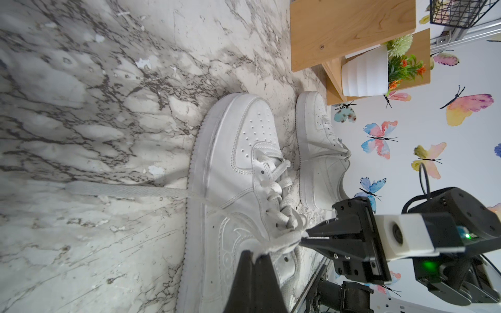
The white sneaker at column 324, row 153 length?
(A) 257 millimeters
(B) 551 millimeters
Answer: (A) 257 millimeters
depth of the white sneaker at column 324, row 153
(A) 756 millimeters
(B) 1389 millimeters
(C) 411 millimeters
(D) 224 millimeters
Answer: (C) 411 millimeters
